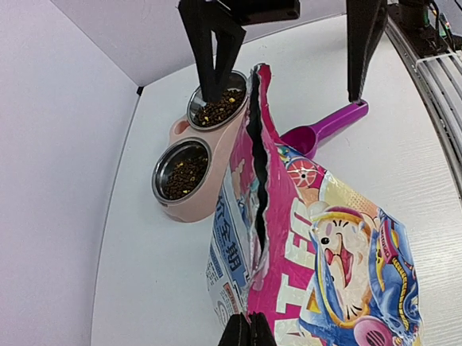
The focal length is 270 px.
tool tip to the magenta scoop, distance please
Report lengths in inches. Roughly is fine.
~14 in

